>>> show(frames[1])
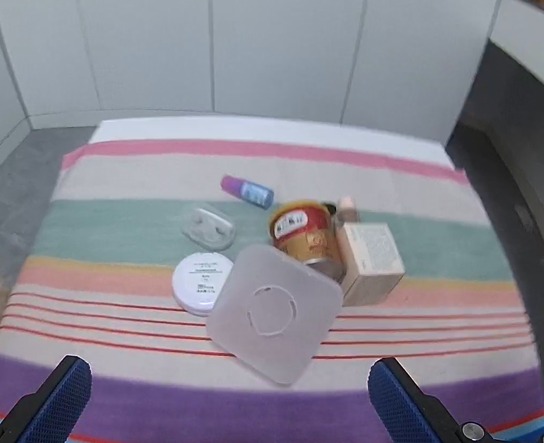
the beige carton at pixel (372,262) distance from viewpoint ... 0.25 meters
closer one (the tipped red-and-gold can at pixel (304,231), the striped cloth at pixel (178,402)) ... The striped cloth
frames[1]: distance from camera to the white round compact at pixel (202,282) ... 0.26 meters
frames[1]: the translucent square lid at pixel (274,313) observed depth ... 0.22 meters
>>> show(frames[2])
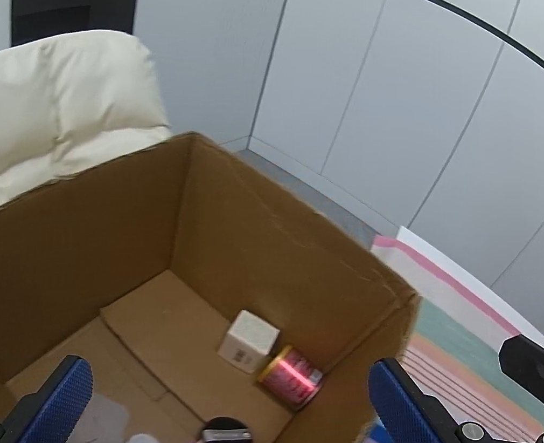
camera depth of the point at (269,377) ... 0.34 meters
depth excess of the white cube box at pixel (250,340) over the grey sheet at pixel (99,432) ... 0.11 meters
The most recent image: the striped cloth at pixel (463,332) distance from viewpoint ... 0.48 meters
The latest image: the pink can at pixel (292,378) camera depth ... 0.34 meters
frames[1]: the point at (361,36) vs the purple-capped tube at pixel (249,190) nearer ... The purple-capped tube at pixel (249,190)
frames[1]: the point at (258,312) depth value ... 0.22 meters
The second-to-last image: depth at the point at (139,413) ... 0.20 meters
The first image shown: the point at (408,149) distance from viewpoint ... 0.46 meters
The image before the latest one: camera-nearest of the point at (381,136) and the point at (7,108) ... The point at (381,136)
